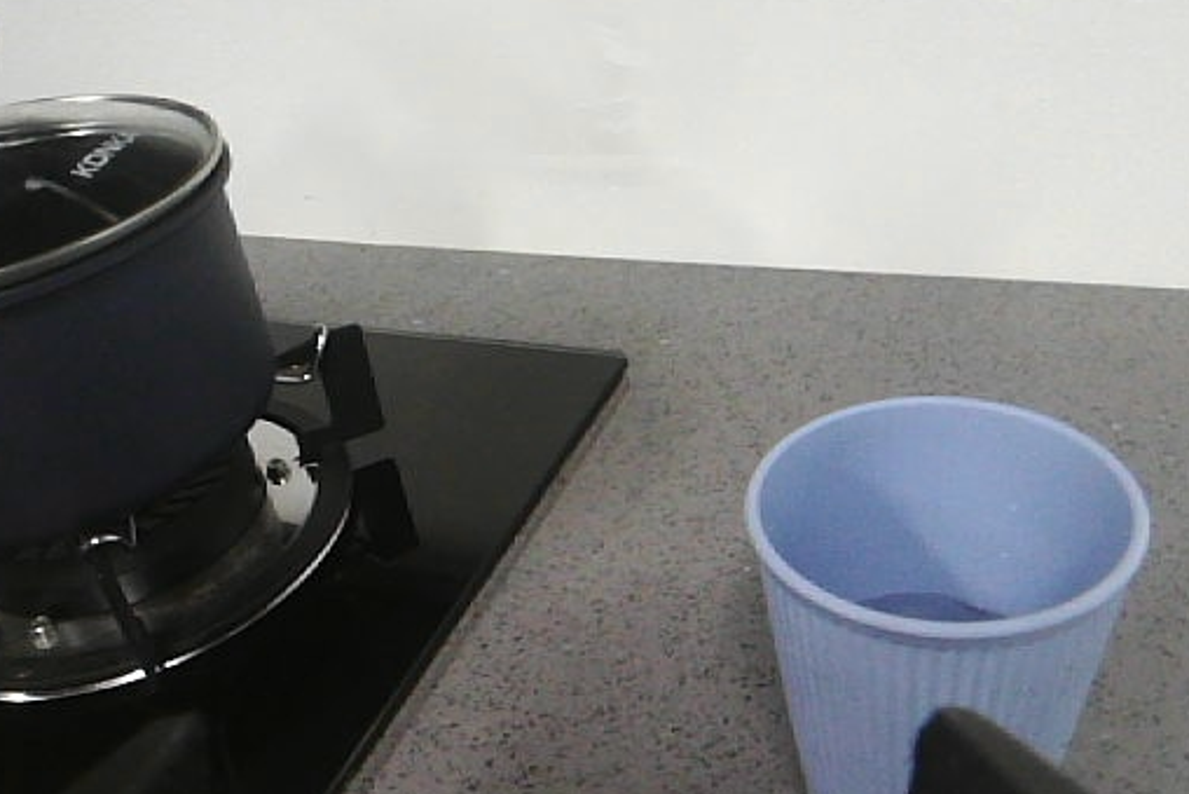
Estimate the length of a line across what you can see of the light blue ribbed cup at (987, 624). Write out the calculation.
Physical size ≈ 7.5 cm
Edges: (780, 671), (1122, 595)
Size in pixels = sqrt((1122 - 780)^2 + (671 - 595)^2) = 350 px
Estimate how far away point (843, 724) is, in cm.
25.6
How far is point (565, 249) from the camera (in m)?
0.623
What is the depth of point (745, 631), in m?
0.378
